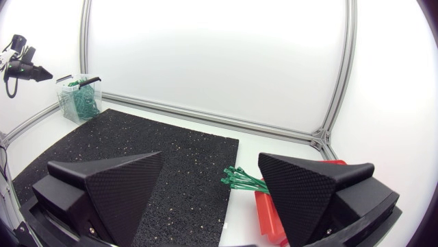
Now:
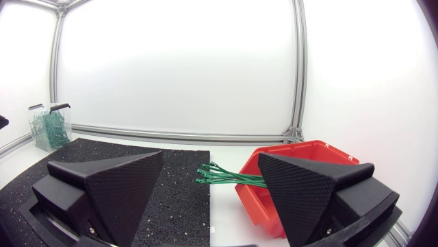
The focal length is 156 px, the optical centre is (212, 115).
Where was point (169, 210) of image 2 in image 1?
[191, 202]
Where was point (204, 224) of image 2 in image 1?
[219, 220]
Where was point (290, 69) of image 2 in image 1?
[333, 70]
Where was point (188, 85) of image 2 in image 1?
[227, 68]
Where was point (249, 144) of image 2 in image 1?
[278, 137]
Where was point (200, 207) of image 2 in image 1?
[219, 202]
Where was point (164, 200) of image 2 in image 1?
[188, 190]
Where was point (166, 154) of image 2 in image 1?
[196, 137]
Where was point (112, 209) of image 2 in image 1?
on the gripper
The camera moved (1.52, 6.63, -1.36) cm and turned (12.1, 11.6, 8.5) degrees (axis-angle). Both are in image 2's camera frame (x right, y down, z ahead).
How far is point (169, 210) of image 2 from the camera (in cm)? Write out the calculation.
Match in image 1: (191, 202)
Lens distortion: too large to triangulate
Estimated depth ≈ 24.8 cm
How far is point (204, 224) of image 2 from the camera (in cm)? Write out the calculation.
Match in image 1: (219, 220)
Lens distortion: too large to triangulate
Estimated depth ≈ 22.3 cm
